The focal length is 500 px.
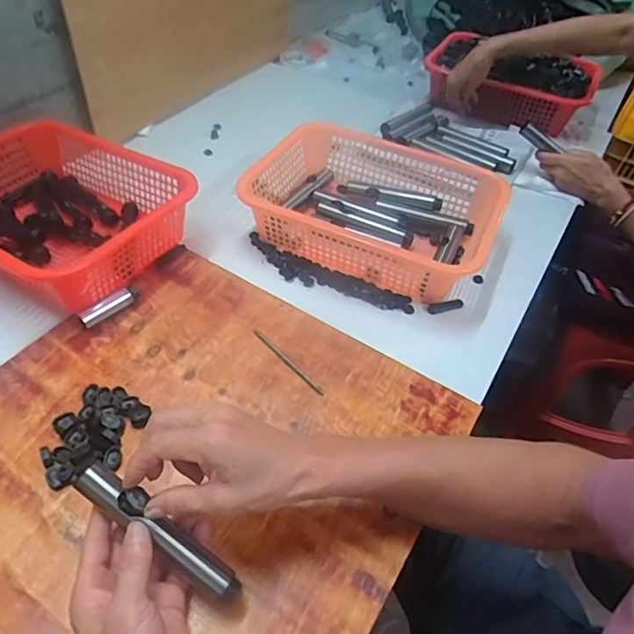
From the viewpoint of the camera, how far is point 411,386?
56.5 cm

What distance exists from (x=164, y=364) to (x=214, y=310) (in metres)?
0.095

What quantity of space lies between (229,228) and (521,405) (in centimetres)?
85.6

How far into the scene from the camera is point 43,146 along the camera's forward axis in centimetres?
74.7

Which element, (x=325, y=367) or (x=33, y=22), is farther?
(x=33, y=22)

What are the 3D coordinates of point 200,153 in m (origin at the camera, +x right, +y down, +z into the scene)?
(-0.203, -0.283, 0.862)

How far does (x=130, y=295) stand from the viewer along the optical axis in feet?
1.980

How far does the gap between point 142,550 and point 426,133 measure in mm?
831

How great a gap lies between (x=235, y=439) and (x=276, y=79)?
3.104ft

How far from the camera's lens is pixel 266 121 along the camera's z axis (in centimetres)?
101.6

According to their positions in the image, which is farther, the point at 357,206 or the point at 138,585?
the point at 357,206

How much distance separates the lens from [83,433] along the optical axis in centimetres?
49.1

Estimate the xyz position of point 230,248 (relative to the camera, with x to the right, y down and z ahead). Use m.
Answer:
(-0.125, -0.098, 0.722)

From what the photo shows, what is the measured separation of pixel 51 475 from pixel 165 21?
77.2cm

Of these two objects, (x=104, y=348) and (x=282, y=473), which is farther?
(x=104, y=348)

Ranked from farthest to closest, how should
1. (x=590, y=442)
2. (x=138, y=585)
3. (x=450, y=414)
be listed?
(x=590, y=442) → (x=450, y=414) → (x=138, y=585)

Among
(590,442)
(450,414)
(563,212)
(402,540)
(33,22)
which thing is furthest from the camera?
(590,442)

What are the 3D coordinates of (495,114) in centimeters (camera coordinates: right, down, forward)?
(36.4, -41.3, 102.8)

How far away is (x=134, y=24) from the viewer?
79.7 cm

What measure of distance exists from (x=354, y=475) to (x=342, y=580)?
10.2cm

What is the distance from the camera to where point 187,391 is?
0.542m

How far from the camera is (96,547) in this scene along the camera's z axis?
381 millimetres

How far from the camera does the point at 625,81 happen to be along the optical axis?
120.7 cm
